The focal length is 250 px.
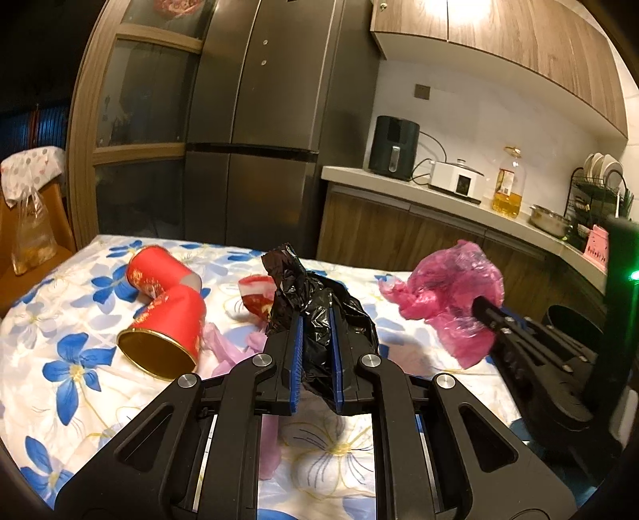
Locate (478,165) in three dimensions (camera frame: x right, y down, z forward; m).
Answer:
(0.888, -0.492, 1.062)

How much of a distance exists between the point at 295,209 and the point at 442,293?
713 mm

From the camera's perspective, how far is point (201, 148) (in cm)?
96.6

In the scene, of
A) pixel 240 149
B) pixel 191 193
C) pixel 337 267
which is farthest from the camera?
pixel 191 193

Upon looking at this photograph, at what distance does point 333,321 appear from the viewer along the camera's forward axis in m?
0.10

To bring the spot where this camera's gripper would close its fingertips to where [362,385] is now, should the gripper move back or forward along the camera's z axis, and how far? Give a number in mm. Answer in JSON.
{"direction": "back", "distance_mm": 63}

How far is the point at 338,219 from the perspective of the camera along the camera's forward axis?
3.061 ft

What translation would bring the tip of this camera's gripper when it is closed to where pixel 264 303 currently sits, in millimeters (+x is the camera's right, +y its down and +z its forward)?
(-52, 14, 108)

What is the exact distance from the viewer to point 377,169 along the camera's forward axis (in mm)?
1073

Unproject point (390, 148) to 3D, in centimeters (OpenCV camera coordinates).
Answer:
(33.6, -48.8, 100.8)

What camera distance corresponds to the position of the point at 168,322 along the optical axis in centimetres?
17.0

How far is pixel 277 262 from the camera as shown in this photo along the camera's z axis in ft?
0.42

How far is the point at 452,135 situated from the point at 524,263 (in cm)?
80.6

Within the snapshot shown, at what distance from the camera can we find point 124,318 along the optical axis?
0.700 feet

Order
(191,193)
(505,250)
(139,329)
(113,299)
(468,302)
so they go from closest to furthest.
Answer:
(139,329), (468,302), (113,299), (505,250), (191,193)

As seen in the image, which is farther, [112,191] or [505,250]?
[112,191]

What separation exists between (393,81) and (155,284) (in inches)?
59.19

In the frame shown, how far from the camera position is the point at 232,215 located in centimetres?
98.1

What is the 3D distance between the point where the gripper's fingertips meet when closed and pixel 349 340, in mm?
42

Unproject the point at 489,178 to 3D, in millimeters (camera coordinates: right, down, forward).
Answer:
(954, -422, 1054)

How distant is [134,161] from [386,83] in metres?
1.41

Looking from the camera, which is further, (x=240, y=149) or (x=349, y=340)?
(x=240, y=149)

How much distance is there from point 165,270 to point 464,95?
5.048 ft

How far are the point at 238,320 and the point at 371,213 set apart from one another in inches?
27.81

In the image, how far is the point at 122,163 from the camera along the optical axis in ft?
2.53

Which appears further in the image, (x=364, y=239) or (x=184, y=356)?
(x=364, y=239)

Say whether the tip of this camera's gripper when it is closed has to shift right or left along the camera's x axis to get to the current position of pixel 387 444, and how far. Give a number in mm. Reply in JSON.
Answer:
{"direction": "right", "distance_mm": 17}
